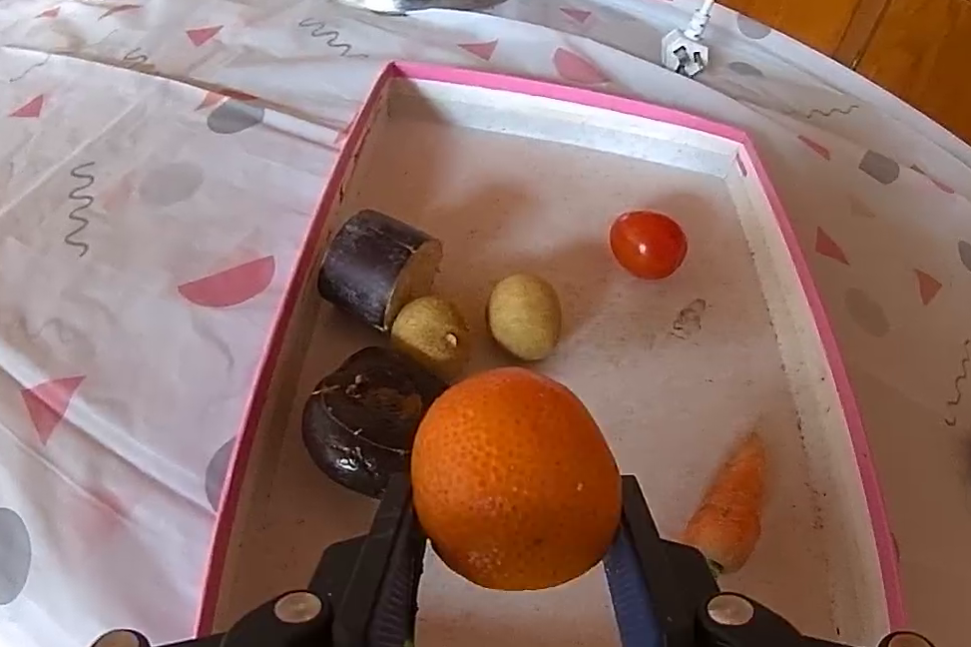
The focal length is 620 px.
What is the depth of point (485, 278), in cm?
23.2
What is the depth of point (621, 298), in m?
0.239
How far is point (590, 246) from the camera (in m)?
0.254
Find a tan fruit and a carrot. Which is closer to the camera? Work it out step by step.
Tan fruit: at (523, 308), depth ≈ 19.8 cm
Carrot: at (723, 529), depth ≈ 16.3 cm
Compare the depths: 16.3 < 19.8
Closer to the camera: carrot
